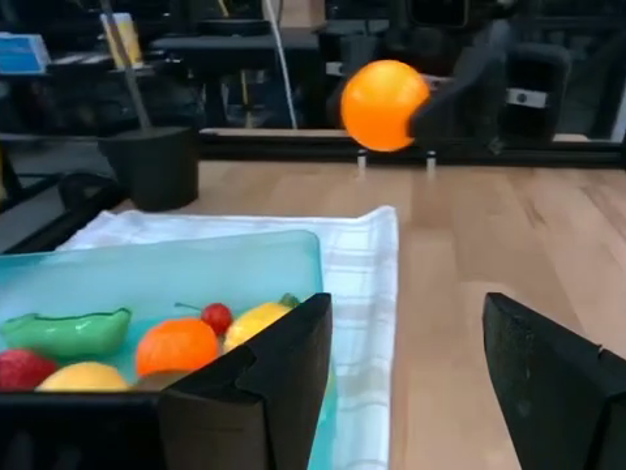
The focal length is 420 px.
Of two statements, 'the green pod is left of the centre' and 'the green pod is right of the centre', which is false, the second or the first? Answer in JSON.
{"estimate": "the second"}
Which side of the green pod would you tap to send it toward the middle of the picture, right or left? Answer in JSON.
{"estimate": "left"}
